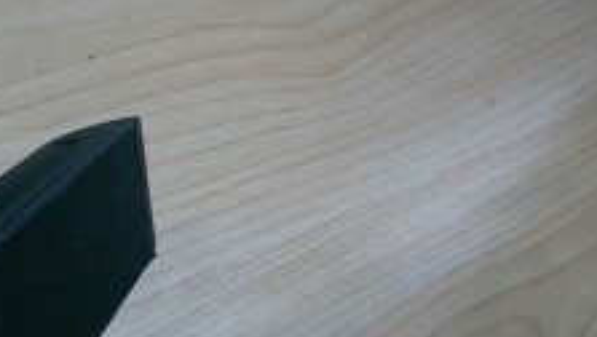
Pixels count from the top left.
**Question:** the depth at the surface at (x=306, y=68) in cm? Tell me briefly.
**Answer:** About 18.2 centimeters from the camera.

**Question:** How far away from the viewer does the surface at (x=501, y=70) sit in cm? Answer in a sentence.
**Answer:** It's roughly 18.0 centimeters from the lens.

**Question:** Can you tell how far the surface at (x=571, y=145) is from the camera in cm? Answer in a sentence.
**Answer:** The surface at (x=571, y=145) sits about 16.0 centimeters away.

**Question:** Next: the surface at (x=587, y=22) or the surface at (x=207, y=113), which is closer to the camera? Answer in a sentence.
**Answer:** The surface at (x=207, y=113) is closer.

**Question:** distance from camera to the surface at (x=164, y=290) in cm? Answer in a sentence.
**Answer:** I'd say 13.6 centimeters.

